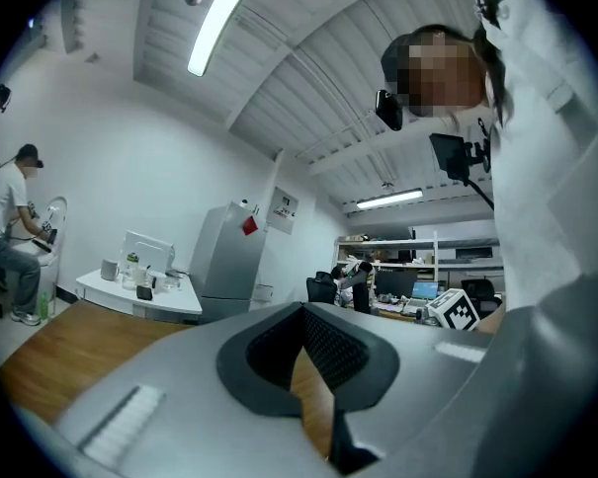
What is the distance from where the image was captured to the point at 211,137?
159.5cm

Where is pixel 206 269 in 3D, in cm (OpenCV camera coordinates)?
(-76.4, 25.5, 110.6)

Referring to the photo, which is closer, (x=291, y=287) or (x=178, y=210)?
(x=178, y=210)

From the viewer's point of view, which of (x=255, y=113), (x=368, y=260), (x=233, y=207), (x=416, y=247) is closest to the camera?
(x=233, y=207)

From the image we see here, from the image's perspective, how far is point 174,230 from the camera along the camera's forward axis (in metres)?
1.35

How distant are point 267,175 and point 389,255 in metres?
2.87

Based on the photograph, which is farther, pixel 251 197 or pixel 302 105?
pixel 251 197

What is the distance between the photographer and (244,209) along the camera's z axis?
4.405ft

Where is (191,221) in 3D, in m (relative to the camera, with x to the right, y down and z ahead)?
(-1.230, -0.188, 1.479)

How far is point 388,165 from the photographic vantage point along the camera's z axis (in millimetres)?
2087

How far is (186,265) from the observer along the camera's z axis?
55.90 inches

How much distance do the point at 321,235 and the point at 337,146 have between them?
1730mm

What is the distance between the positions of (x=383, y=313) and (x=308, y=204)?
1956 mm

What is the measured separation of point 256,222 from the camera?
1.46 meters

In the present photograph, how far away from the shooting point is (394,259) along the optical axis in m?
2.80

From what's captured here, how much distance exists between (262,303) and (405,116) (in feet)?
9.72

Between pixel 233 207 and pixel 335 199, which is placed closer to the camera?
pixel 233 207

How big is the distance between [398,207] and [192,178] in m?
4.00

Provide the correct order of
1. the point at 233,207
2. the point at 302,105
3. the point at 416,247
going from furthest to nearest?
the point at 416,247
the point at 302,105
the point at 233,207

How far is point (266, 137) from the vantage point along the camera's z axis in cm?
206.5

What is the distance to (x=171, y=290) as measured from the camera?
0.69m

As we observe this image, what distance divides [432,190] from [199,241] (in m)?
3.88

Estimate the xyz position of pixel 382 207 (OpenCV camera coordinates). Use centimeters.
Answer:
(209.5, -77.4, 342.3)
